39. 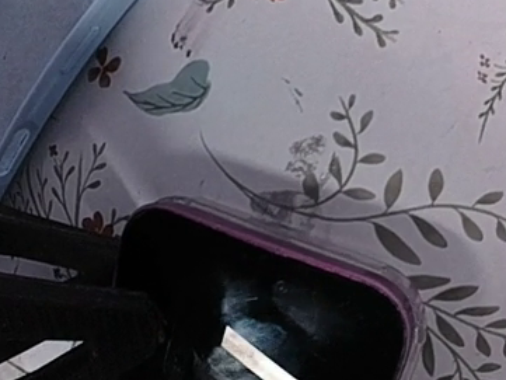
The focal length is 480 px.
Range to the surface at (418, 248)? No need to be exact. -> Close to 10 cm.
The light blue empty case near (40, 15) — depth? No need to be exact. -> The camera is 15 cm from the light blue empty case near (40, 15).
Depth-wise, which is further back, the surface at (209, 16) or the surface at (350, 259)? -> The surface at (209, 16), I'd say.
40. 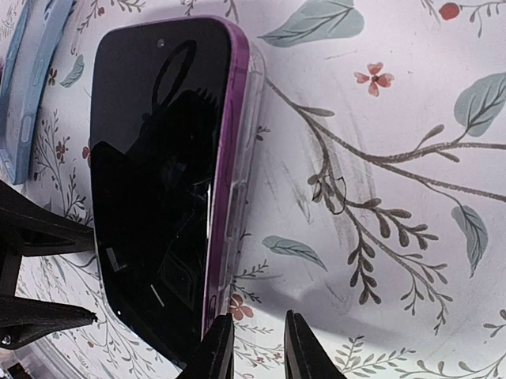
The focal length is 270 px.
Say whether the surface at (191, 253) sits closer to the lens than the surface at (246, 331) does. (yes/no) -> Yes
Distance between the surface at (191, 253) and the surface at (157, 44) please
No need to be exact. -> Best guess: 7 cm.
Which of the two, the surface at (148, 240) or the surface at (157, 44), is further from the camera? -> It's the surface at (148, 240).
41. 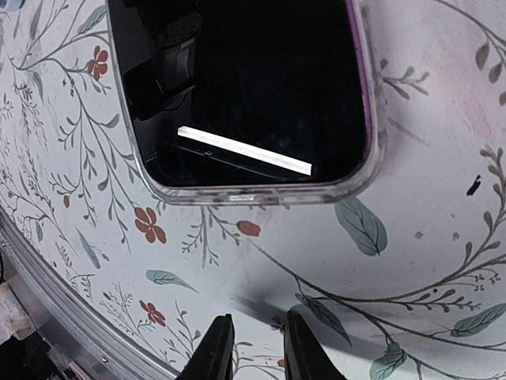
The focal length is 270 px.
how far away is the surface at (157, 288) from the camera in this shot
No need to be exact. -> The depth is 12 cm.
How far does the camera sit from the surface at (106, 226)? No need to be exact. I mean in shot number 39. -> 14 cm.
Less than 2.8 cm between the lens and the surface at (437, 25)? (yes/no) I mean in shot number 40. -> No
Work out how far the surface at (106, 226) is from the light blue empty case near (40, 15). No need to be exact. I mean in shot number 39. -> Roughly 8 cm.
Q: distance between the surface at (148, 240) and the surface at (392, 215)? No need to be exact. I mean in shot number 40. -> Close to 9 cm.
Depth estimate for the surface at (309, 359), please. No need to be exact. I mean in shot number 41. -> Around 6 cm.
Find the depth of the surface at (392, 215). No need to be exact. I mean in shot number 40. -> Close to 8 cm.
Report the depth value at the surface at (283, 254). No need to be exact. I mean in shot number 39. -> Looks like 9 cm.
